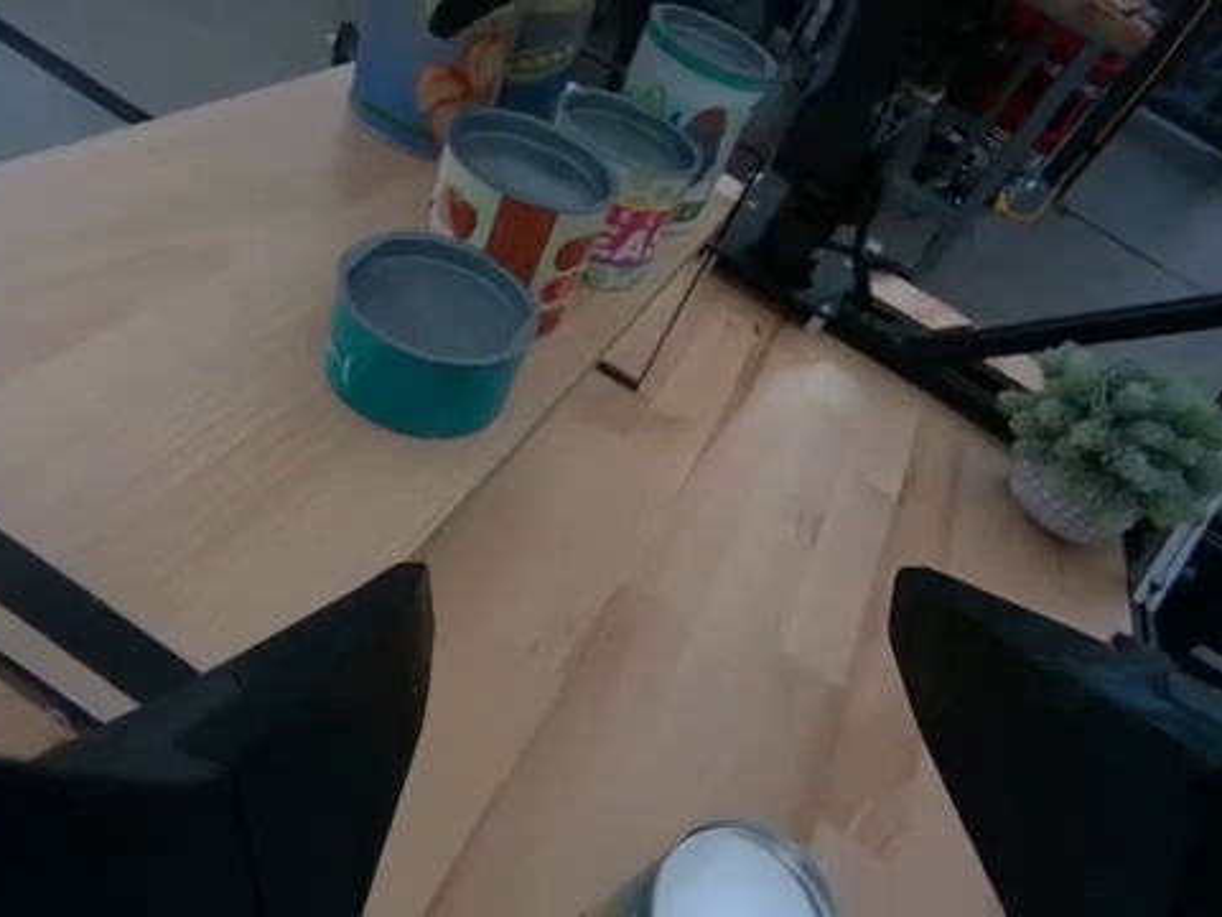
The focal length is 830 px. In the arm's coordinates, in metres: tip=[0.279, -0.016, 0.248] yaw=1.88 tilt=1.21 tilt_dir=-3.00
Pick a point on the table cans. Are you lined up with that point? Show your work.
Table cans: at (724, 882)
Spot straight below the gripper: (442, 899)
Offset right in the image ≈ 0.101 m
Offset up in the image ≈ 0.036 m
Image right, in the arm's axes = (cos(yaw), sin(yaw)) = (cos(1.88), sin(1.88)) = (-0.304, 0.953)
Image up, in the arm's axes = (-sin(yaw), cos(yaw)) = (-0.953, -0.304)
Move = offset right · image right + offset up · image up = 0.101 · (-0.304, 0.953) + 0.036 · (-0.953, -0.304) = (-0.065, 0.085) m
Target = tip + move = (0.279, -0.016) + (-0.065, 0.085) = (0.214, 0.069) m
Length of the move = √((-0.065)² + 0.085²) = 0.107 m
Lined up (within 0.02 m)? 0.107 ≥ 0.02, so no
